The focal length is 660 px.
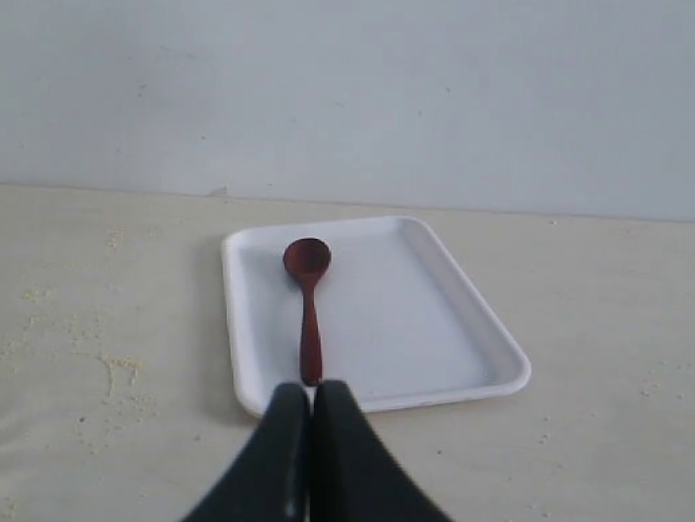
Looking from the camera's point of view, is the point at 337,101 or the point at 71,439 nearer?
the point at 71,439

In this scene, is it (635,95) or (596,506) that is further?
(635,95)

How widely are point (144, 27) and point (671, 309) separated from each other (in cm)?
52.5

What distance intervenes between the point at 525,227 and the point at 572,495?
0.333 m

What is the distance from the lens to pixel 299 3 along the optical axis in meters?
0.597

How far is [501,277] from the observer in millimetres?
575

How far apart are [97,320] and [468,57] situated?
39.5 centimetres

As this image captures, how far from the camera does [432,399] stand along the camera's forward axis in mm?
424

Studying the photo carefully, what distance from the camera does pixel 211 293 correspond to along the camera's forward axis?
1.785 feet

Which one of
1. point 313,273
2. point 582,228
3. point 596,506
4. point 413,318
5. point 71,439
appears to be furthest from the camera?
point 582,228

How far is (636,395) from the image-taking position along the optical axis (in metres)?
0.446

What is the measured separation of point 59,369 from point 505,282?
35.6 cm

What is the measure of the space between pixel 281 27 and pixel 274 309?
0.888ft

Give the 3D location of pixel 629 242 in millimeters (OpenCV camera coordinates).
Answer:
(262, -18, 633)

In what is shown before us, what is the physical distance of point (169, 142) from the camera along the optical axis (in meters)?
0.687

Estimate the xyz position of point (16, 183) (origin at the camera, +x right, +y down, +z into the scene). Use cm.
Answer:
(-37.4, -8.8, 73.5)

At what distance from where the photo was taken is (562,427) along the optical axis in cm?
41.8

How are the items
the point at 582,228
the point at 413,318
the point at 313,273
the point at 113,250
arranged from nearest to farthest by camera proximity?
the point at 413,318, the point at 313,273, the point at 113,250, the point at 582,228

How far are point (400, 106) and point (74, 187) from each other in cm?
37.4

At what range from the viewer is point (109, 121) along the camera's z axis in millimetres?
682

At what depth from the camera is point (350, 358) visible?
1.539 ft

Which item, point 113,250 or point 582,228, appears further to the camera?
point 582,228

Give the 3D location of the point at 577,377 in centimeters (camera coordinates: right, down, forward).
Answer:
(15.5, 7.9, 46.0)
